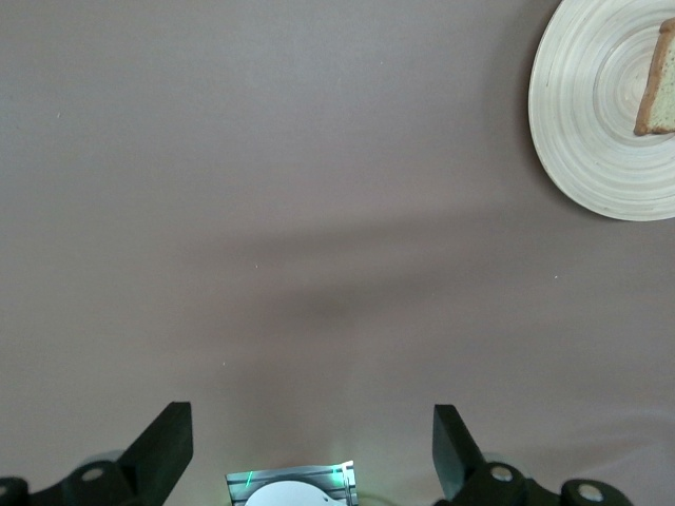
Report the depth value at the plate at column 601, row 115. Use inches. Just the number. 18.3
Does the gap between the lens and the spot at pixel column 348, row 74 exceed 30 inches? no
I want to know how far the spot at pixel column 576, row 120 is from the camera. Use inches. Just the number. 18.2
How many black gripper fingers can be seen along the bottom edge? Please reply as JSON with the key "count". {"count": 2}
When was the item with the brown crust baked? The photo can't show when it was baked, so I can't tell.
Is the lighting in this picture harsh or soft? Soft, with diffuse shadows
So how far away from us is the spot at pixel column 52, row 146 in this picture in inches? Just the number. 18.5
